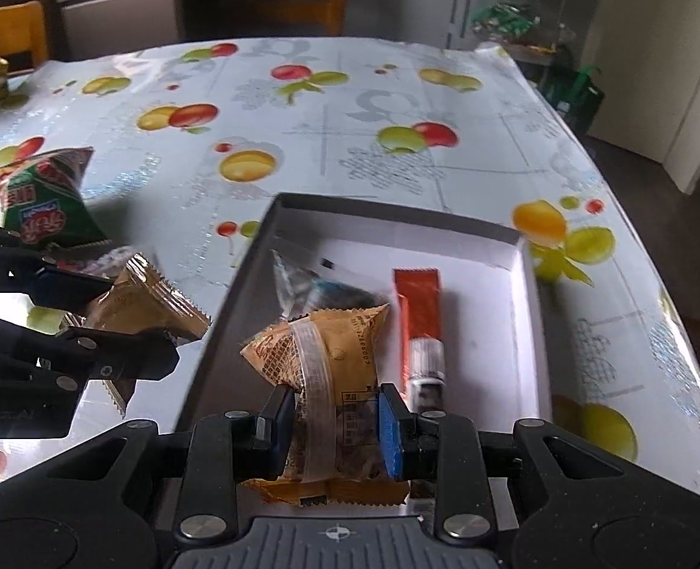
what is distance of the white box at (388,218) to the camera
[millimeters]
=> 332 millimeters
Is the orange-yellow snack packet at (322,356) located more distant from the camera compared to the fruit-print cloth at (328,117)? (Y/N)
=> N
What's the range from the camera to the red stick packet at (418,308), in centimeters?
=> 29.0 centimeters
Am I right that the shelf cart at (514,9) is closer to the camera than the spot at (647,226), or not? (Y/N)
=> Y
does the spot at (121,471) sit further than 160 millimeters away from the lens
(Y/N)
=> N
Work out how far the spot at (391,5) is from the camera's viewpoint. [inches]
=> 51.6 inches
